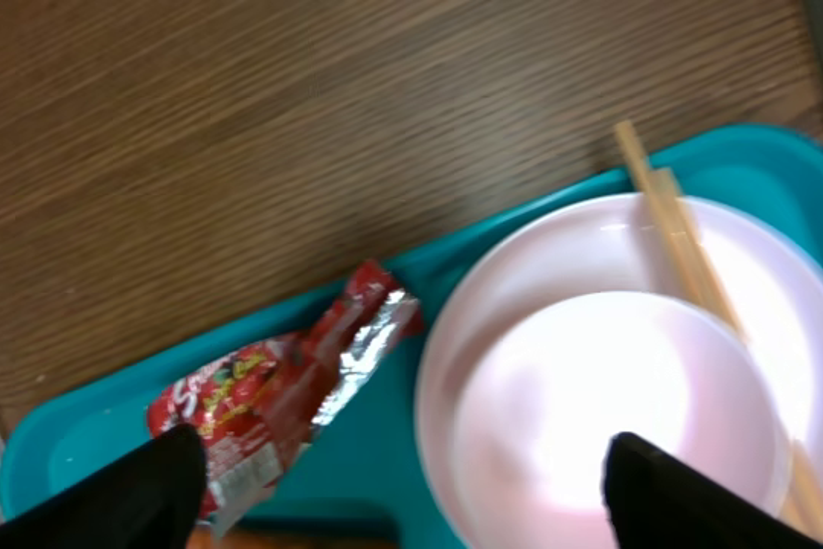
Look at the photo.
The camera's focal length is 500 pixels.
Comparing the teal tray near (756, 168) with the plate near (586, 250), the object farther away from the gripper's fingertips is the teal tray.
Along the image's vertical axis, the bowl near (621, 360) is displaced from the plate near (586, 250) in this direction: down.
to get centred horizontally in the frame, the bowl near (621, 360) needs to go left.
